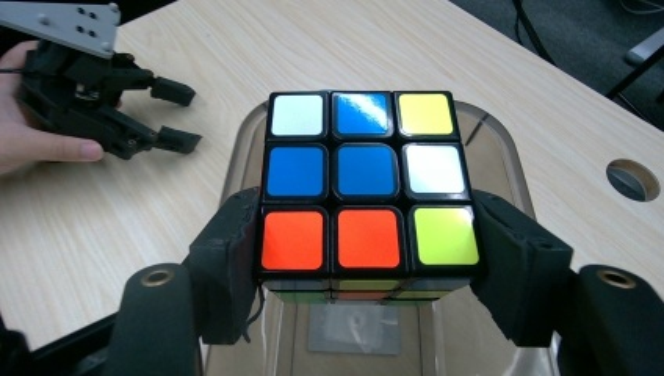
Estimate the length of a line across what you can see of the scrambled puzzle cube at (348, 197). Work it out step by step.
Physical size ≈ 5.4 cm
Opposite edges: (262, 197), (470, 197)
Size in pixels = 470 − 262 = 208 px
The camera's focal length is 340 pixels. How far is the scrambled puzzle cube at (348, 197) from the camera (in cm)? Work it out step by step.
Depth = focal length × physical size ÷ size in pixels = 340 × 5.4 ÷ 208 = 8.8 cm
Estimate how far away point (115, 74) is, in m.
0.307
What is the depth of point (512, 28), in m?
1.399
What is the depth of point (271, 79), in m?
0.401
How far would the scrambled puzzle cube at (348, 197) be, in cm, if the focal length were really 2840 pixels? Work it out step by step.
Depth = focal length × physical size ÷ size in pixels = 2840 × 5.4 ÷ 208 = 73.7 cm
